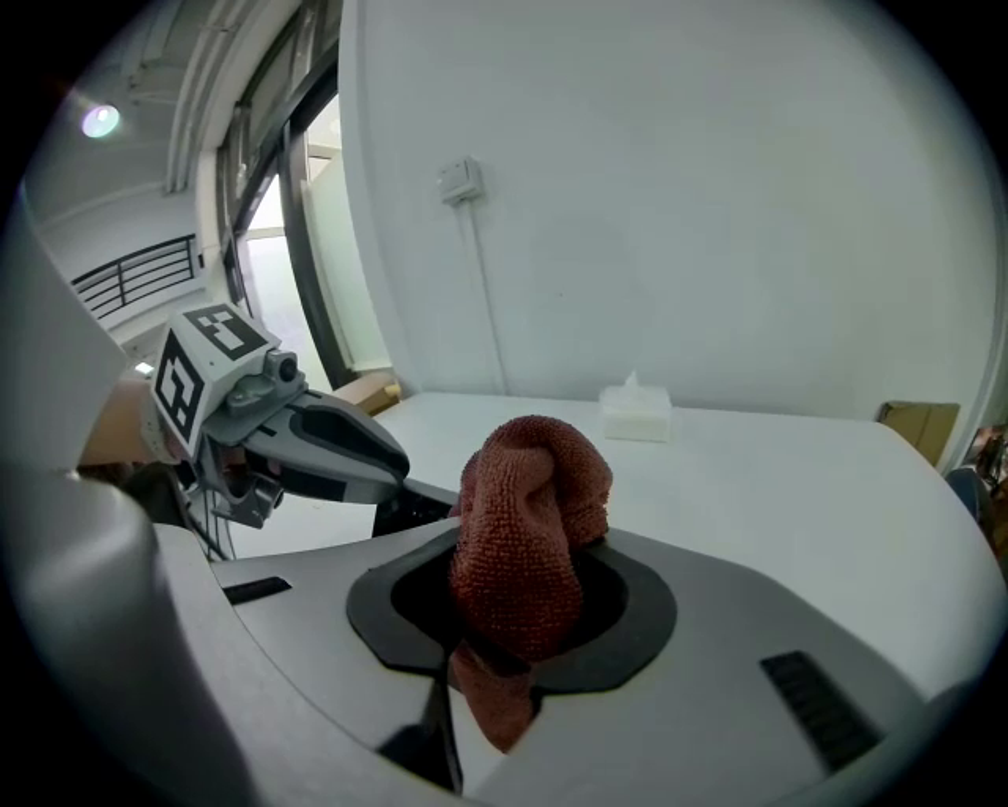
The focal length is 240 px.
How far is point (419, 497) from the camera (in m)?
0.149
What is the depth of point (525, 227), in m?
0.423
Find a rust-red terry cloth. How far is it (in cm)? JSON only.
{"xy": [537, 483], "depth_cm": 7.3}
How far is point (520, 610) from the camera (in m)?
0.054
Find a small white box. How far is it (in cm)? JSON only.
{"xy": [635, 413], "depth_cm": 30.6}
